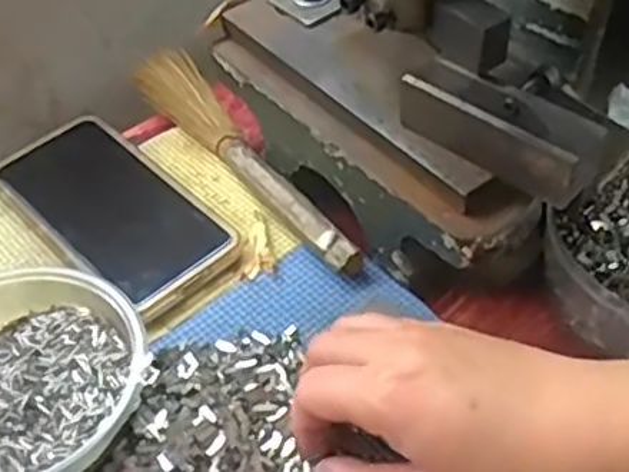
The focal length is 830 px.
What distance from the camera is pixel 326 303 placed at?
429 millimetres

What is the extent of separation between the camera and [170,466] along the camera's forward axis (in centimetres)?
35.5

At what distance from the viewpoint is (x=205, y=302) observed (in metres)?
0.44

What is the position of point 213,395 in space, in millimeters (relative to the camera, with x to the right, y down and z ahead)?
(-46, 73, 380)

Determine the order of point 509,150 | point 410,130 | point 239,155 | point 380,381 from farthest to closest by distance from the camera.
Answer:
point 239,155, point 410,130, point 509,150, point 380,381

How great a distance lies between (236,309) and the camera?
0.43m

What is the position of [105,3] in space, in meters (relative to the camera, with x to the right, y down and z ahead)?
(-0.161, -0.179, 0.639)

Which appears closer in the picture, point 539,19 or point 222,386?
point 222,386

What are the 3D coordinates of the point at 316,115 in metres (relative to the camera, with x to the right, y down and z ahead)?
(0.001, -0.063, 0.431)

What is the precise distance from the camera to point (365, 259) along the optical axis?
0.45m

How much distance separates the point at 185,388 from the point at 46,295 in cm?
8.4

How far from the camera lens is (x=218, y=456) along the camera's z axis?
36.0 centimetres

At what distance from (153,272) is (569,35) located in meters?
0.25

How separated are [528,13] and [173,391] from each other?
0.28 meters

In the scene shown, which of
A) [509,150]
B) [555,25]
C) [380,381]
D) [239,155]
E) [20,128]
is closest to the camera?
[380,381]

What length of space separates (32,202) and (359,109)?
0.20 metres

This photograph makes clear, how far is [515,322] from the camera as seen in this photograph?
426 millimetres

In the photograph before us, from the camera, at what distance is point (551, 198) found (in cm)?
36.1

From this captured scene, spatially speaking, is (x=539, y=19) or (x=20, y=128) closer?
(x=539, y=19)

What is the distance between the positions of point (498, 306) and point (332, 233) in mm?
95

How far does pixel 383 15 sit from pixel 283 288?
14.8 cm

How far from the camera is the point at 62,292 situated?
1.326ft

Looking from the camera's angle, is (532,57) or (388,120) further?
(532,57)
